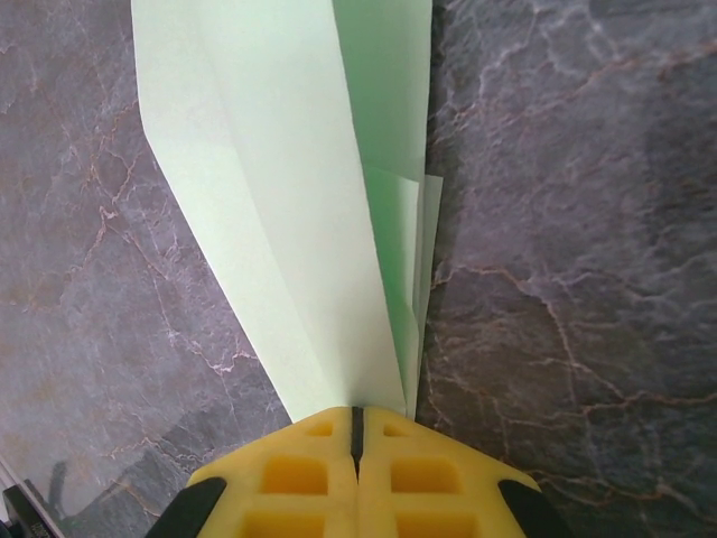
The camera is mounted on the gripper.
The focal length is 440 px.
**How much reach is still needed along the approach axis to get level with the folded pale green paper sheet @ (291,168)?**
0.7 inches

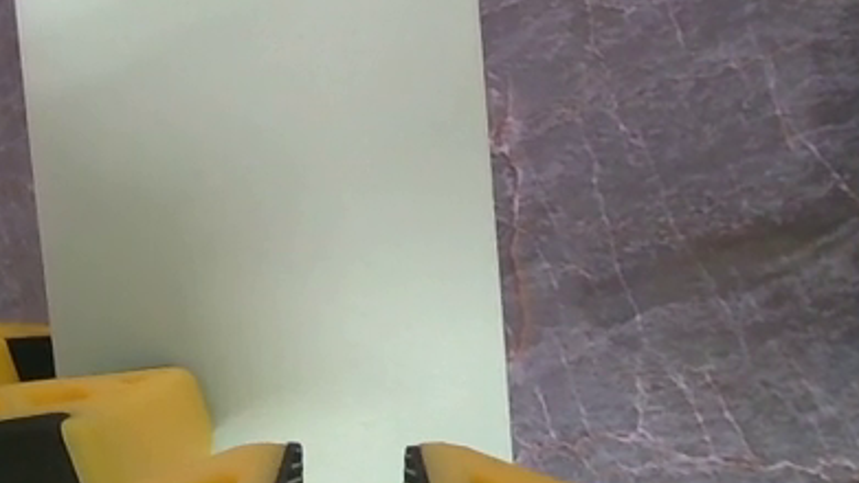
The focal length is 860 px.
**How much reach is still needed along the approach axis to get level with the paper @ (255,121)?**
2.9 inches

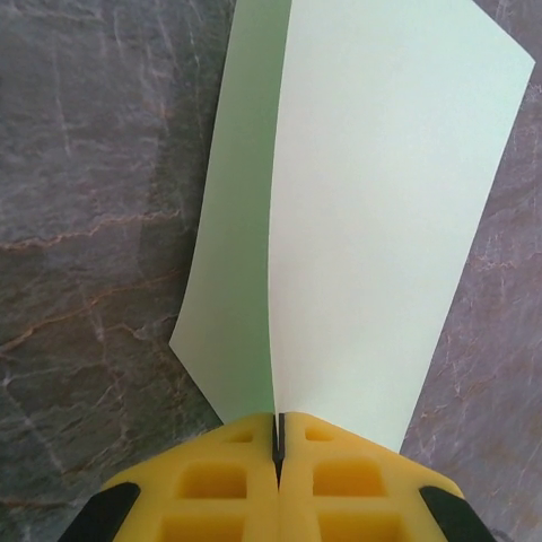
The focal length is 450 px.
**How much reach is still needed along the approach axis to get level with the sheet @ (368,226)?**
1.8 inches

